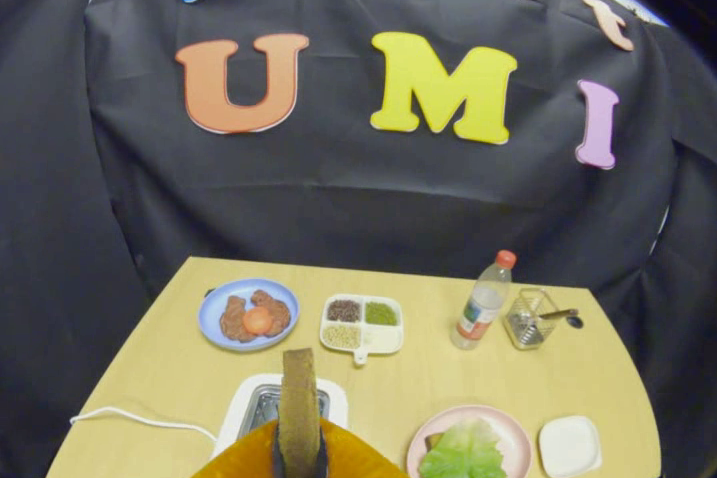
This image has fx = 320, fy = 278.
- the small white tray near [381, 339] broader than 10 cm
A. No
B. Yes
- B. Yes
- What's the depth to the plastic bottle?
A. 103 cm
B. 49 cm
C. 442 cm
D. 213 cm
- B. 49 cm
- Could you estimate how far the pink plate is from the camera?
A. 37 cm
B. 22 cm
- A. 37 cm
